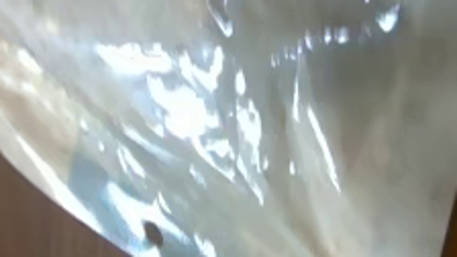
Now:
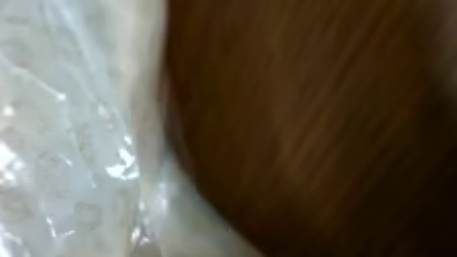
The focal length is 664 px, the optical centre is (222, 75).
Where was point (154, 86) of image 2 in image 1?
out of view
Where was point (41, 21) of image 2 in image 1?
out of view
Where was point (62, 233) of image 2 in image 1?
out of view
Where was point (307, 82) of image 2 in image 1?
out of view
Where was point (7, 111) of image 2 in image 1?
out of view
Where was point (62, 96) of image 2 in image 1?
out of view
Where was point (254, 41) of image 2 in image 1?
out of view
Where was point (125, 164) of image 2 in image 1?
out of view
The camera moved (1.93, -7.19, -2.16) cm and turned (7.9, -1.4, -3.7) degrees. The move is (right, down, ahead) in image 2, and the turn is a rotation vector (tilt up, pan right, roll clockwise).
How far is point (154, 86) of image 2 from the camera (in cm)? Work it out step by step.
Same point in image 1: out of view, so can't triangulate
Estimated depth ≈ 9.7 cm
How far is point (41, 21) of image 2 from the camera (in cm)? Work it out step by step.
Same point in image 1: out of view, so can't triangulate
Estimated depth ≈ 10.1 cm
